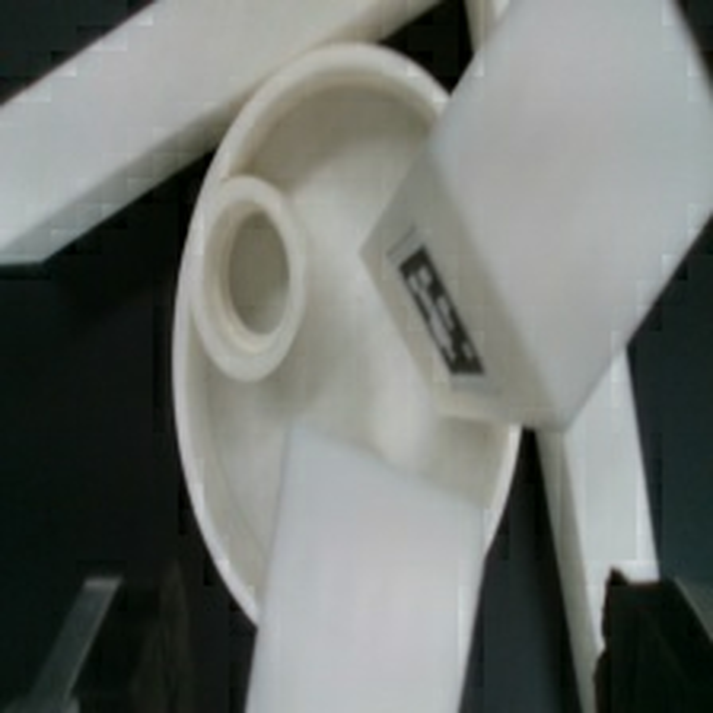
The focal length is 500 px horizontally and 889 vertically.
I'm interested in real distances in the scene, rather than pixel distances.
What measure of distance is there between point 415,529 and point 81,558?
0.487 ft

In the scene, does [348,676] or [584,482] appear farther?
[584,482]

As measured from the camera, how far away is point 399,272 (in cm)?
11.9

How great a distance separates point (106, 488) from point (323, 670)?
125 millimetres

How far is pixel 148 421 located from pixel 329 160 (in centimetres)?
8.2

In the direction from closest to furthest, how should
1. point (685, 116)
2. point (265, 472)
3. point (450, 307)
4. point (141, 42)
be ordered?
point (685, 116) → point (450, 307) → point (141, 42) → point (265, 472)

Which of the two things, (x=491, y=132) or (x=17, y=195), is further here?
(x=17, y=195)

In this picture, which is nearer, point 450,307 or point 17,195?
point 450,307

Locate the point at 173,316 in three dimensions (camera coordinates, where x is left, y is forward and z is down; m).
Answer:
(0.065, 0.173, -0.007)

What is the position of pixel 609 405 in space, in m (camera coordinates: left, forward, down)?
(-0.069, 0.141, 0.009)

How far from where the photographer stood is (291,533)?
8.3 centimetres

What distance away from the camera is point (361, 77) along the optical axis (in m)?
0.137

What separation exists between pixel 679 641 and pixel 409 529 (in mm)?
39

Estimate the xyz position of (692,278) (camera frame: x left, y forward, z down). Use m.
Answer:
(-0.111, 0.169, -0.014)

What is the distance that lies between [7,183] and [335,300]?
0.094 meters

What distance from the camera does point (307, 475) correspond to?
82 millimetres

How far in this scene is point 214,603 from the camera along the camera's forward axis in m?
0.180

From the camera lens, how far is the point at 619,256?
0.077m

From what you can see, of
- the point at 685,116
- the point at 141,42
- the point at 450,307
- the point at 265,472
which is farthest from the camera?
the point at 265,472

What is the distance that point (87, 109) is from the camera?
13.8cm

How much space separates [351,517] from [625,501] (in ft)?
0.322

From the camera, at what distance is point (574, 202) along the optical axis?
0.077 m

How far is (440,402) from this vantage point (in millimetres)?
135
